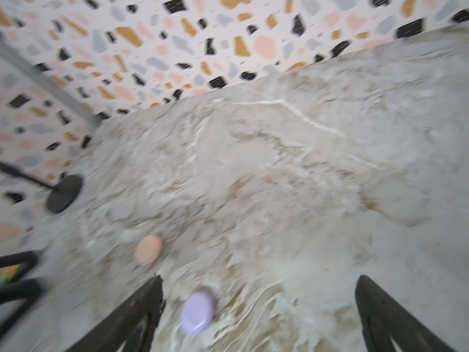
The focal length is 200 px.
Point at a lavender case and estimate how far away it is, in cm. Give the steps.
Pixel: (198, 311)
Edge pixels: (183, 307), (212, 318)
Span in the image = √((212 - 183)² + (318 - 307)²) = 31 px
Physical span ≈ 4.9 cm
Depth = focal length × physical span / span in the image = 200 × 4.9 / 31 = 31.6 cm
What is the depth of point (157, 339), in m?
0.300
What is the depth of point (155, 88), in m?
0.643
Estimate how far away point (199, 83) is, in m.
0.617
